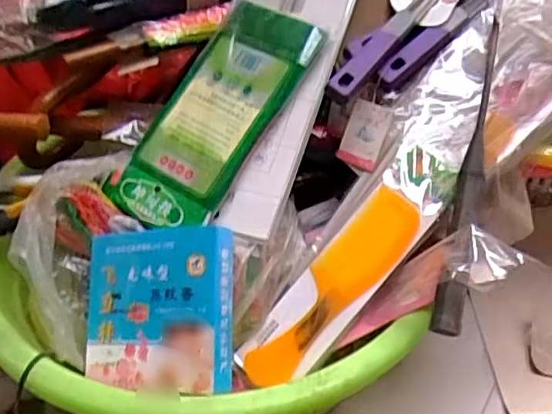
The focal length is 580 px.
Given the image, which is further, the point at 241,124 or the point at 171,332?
the point at 241,124

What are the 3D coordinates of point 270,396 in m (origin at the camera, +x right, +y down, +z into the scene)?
(-0.004, 0.147, 0.442)

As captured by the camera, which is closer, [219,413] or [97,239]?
[219,413]

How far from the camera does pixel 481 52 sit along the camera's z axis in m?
0.567

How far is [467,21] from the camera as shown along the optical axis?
1.879 feet

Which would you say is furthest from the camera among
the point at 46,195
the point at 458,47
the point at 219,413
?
the point at 458,47

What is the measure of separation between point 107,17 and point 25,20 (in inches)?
2.76

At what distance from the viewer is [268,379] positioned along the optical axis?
501 mm

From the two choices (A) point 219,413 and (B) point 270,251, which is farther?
(B) point 270,251

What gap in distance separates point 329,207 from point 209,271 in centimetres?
18.0

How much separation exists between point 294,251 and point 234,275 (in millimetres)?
73

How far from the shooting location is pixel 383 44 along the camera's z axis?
528 mm

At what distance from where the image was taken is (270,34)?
0.554 meters

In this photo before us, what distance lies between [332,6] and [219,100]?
157 millimetres

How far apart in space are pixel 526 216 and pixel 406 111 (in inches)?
5.97

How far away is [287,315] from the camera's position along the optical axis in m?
0.512

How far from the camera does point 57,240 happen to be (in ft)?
1.738

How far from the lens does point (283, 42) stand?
1.796 feet

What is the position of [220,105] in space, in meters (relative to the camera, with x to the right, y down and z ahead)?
(-0.051, -0.094, 0.542)

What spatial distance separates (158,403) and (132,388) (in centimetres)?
5.2

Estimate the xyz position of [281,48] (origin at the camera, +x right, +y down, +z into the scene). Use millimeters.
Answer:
(5, -149, 548)

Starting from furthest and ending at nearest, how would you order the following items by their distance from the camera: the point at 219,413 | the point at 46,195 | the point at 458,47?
the point at 458,47 > the point at 46,195 > the point at 219,413

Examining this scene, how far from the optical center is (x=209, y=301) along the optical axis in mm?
463
